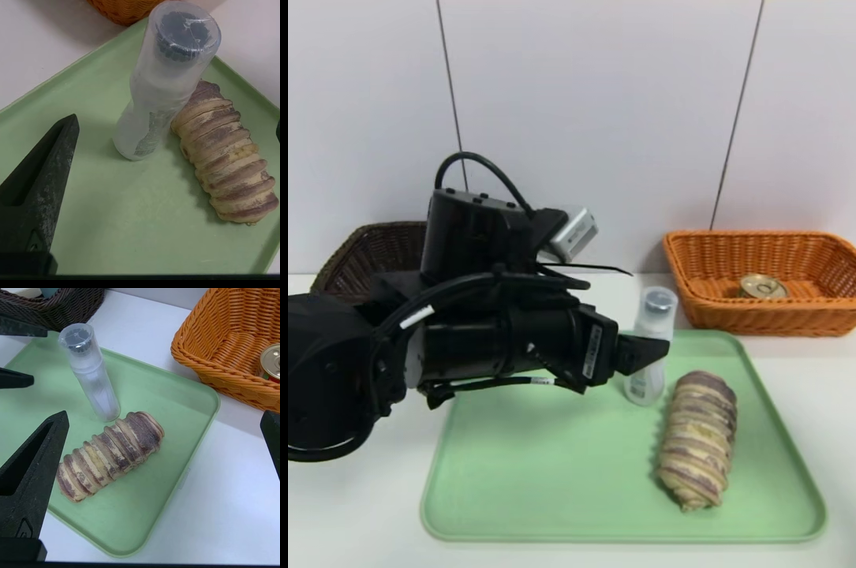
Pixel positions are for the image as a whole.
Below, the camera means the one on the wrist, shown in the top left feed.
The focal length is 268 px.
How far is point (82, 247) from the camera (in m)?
0.22
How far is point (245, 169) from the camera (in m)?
0.23
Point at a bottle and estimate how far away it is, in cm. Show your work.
Location: (160, 90)
Edge pixels: (132, 72), (193, 91)
Size in the image = √((193 - 132)² + (91 - 72)²) = 64 px
Real size ≈ 3.8 cm
Distance = focal length × real size / size in the image = 268 × 3.8 / 64 = 15.9 cm
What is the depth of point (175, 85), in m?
0.15
